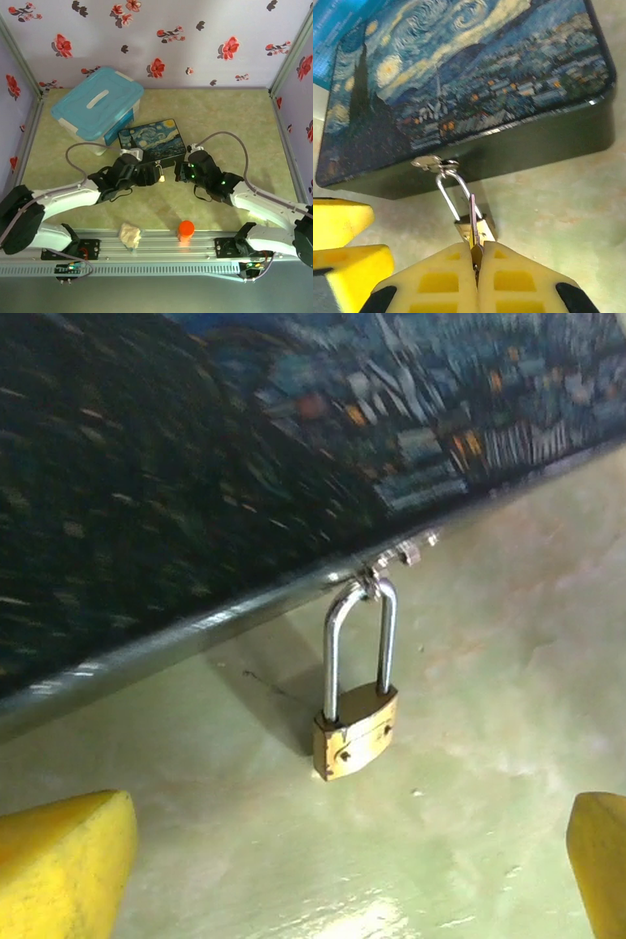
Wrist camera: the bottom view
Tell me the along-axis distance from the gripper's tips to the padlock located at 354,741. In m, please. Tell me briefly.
Looks like 0.055 m.
